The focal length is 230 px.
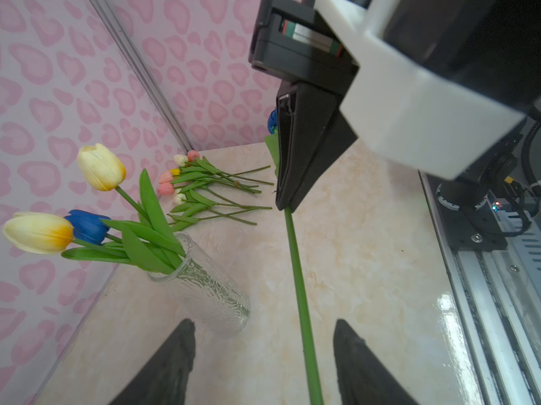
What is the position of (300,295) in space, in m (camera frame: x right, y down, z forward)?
(0.016, 0.048, 0.127)

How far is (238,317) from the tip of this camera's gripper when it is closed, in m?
0.311

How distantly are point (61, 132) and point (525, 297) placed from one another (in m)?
0.882

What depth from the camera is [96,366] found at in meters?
0.421

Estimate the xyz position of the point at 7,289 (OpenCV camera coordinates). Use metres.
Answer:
(-0.498, 0.155, 0.407)

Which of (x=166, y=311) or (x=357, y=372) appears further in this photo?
(x=166, y=311)

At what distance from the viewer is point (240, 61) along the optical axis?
0.642 metres

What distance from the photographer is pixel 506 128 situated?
0.052 meters

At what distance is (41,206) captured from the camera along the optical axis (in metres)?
0.460

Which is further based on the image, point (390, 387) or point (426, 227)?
point (426, 227)

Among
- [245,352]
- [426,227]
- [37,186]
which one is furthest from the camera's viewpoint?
[37,186]

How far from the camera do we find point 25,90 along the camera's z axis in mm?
441

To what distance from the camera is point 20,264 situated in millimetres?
425

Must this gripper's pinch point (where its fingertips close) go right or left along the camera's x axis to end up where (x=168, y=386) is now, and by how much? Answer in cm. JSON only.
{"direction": "left", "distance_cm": 2.6}

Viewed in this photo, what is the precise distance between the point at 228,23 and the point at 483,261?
710 mm

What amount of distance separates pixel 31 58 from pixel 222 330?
0.641m

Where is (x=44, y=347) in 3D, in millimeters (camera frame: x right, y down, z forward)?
(-473, 285, 454)

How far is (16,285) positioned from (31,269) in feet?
0.106

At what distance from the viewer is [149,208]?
26.2 cm

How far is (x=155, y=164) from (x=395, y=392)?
81.6 cm

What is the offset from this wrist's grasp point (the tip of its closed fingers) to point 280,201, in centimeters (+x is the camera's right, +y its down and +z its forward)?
(1.1, -5.1, 6.3)

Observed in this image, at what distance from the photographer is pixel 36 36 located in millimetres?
459

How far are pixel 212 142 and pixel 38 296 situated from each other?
63.1 centimetres

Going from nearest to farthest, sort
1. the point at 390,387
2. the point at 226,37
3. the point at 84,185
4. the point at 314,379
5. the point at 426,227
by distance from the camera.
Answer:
the point at 390,387 → the point at 314,379 → the point at 426,227 → the point at 84,185 → the point at 226,37

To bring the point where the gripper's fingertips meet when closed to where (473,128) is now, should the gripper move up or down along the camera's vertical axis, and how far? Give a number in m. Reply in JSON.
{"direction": "up", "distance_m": 0.066}

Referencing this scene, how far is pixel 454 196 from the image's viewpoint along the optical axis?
1.284 feet

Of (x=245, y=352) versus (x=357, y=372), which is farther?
(x=245, y=352)
